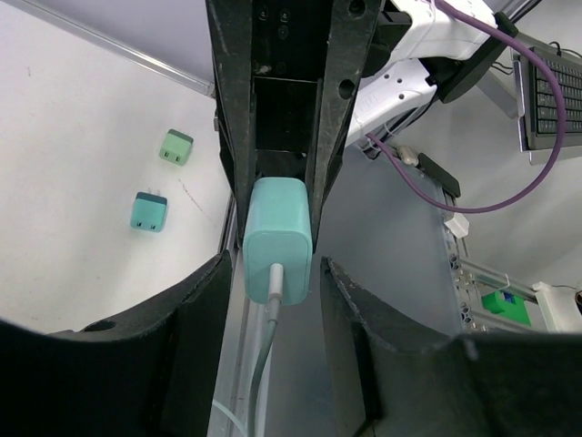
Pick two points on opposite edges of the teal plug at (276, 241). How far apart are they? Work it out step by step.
Actual size ≈ 2.6 cm
Endpoints: (244, 241), (311, 241)
Apparent size = 311 − 244 = 67 px
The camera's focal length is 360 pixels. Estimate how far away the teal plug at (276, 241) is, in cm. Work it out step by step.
Distance = focal length × actual size / apparent size = 360 × 2.6 / 67 = 14.0 cm
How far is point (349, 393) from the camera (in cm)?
7.4
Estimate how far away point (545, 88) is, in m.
0.51
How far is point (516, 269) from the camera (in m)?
1.06
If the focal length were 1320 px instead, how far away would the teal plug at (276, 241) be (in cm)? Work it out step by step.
Distance = focal length × actual size / apparent size = 1320 × 2.6 / 67 = 51.2 cm
